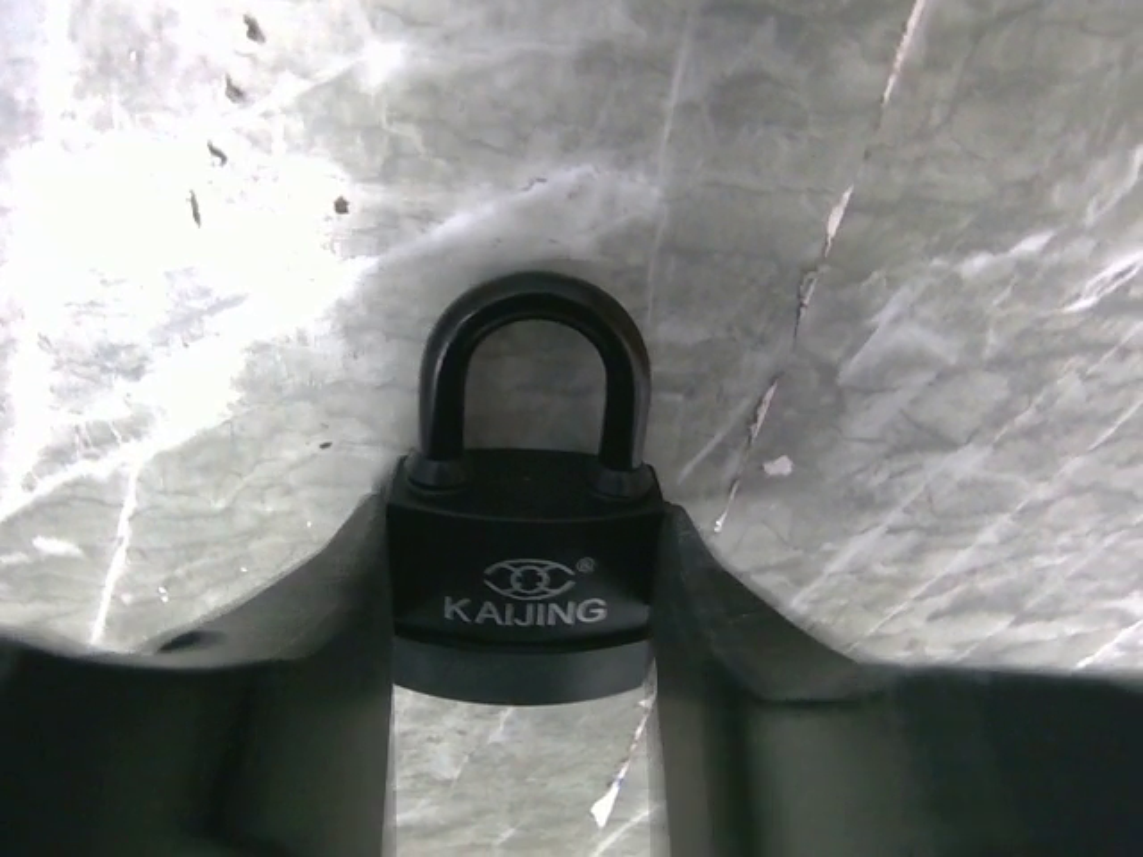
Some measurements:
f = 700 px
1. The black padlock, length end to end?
Roughly 7.9 centimeters at its longest.
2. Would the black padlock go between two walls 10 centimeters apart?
yes
